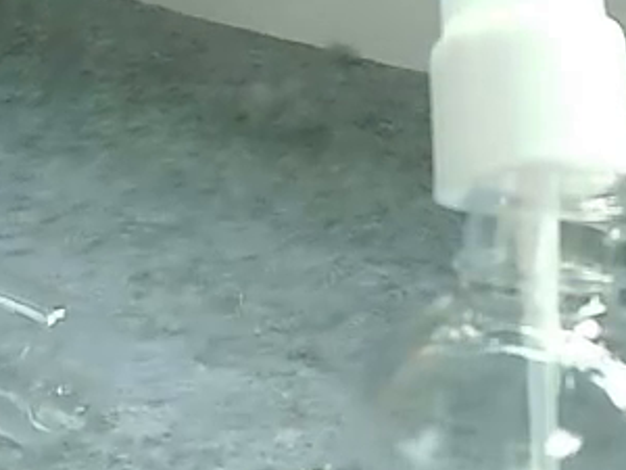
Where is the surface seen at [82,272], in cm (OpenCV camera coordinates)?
(-7.8, 1.4, 34.4)

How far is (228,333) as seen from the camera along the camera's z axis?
0.314 metres

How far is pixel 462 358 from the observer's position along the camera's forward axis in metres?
0.120

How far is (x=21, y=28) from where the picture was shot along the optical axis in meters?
0.519

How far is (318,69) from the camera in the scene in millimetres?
483

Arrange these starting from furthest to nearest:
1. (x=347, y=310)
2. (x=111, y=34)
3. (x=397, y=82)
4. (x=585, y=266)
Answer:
1. (x=111, y=34)
2. (x=397, y=82)
3. (x=347, y=310)
4. (x=585, y=266)

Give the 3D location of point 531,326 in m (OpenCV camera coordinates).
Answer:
(0.027, 0.011, 0.115)

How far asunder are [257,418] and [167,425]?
25 mm

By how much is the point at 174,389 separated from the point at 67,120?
184 mm

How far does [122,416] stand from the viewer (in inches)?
11.19

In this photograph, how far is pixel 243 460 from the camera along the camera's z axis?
268 millimetres

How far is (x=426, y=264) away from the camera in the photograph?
1.129 feet

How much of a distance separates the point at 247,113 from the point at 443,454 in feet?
1.110

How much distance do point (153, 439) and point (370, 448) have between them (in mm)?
157

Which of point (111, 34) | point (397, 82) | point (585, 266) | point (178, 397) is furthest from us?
point (111, 34)

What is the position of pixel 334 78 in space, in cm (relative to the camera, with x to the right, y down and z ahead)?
(1.1, -7.7, 47.7)

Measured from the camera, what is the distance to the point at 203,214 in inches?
14.74

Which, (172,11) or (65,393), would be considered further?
(172,11)

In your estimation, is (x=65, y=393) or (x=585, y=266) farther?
(x=65, y=393)

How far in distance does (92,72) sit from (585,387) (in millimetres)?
402

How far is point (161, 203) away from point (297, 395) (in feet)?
0.400

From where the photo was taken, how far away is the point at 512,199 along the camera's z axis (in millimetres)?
116
